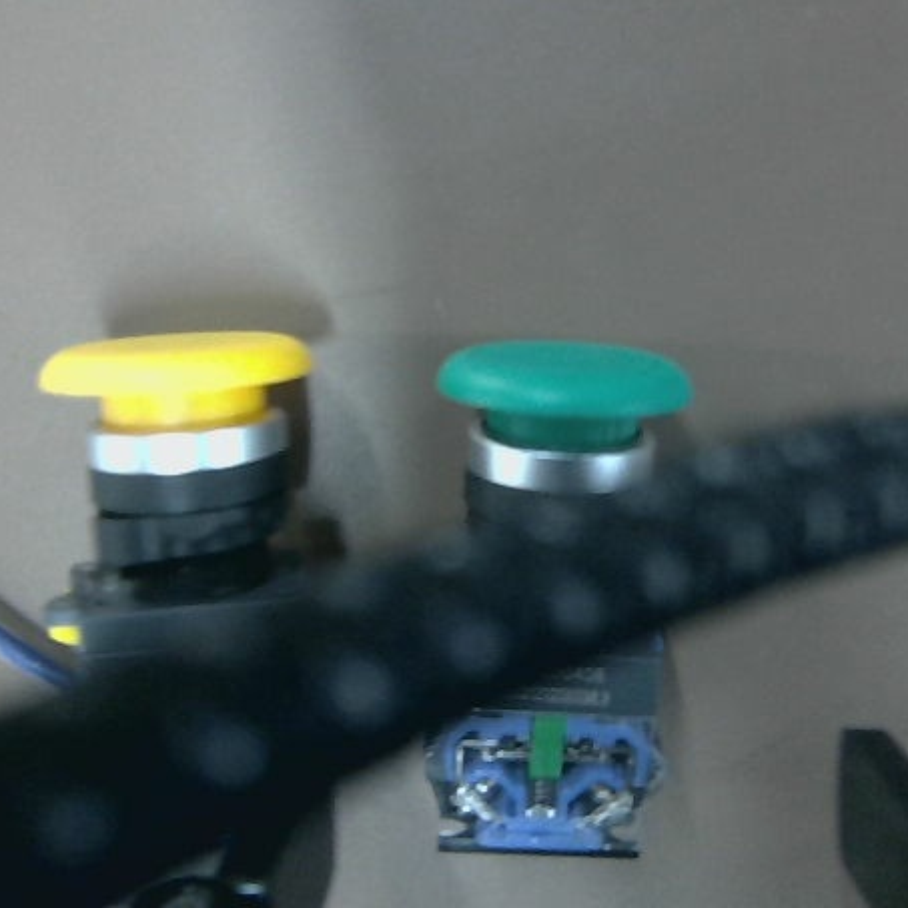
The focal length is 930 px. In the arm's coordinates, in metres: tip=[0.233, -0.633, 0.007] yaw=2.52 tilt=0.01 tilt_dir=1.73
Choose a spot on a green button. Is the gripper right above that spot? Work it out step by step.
Green button: pixel (550, 395)
Going straight down, the gripper lands at: (580, 763)
Offset right in the picture ~ -0.004 m
Offset up in the picture ~ 0.065 m
Picture right, in the arm's axes = (cos(yaw), sin(yaw)) = (cos(2.52), sin(2.52)) = (-0.813, 0.582)
Picture up, in the arm's axes = (-sin(yaw), cos(yaw)) = (-0.582, -0.813)
Move = offset right * picture right + offset up * picture up = -0.004 * (-0.813, 0.582) + 0.065 * (-0.582, -0.813) = (-0.035, -0.055) m
New position = tip + move = (0.233, -0.633) + (-0.035, -0.055) = (0.198, -0.688) m
Distance to move = sqrt((-0.035)**2 + (-0.055)**2) = 0.065 m
Lined up (within 0.02 m)? 0.065 >= 0.02, so no
